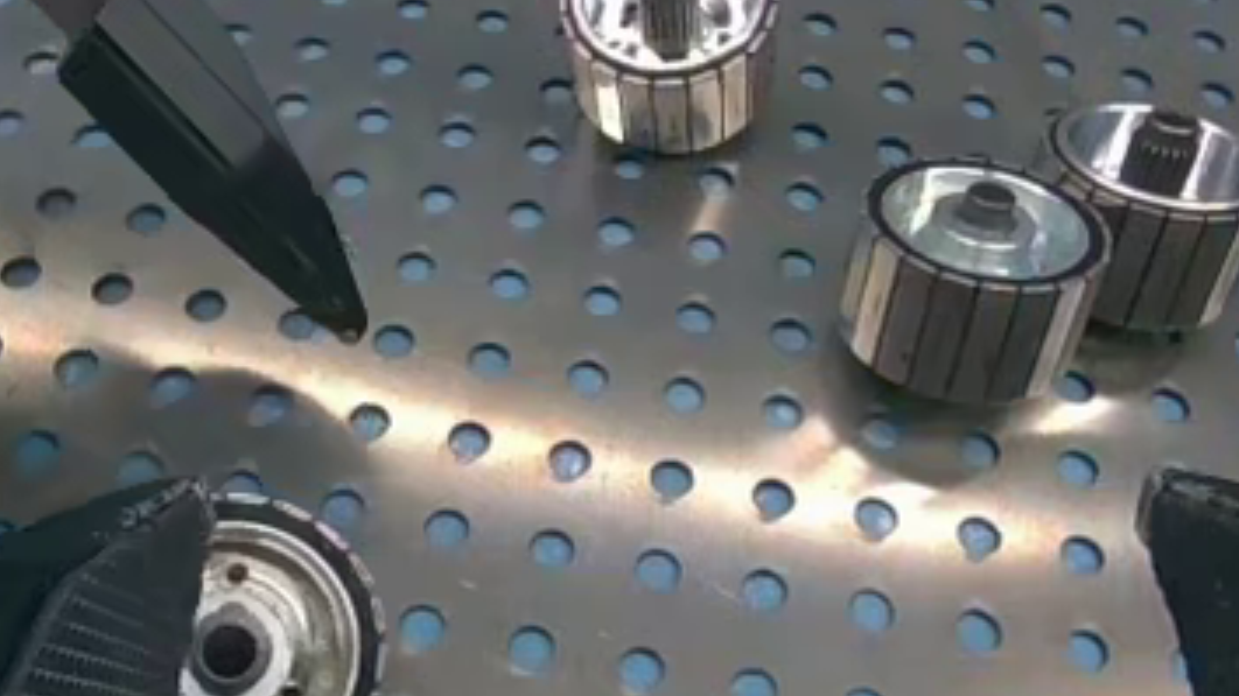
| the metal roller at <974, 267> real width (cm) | 3.4 |
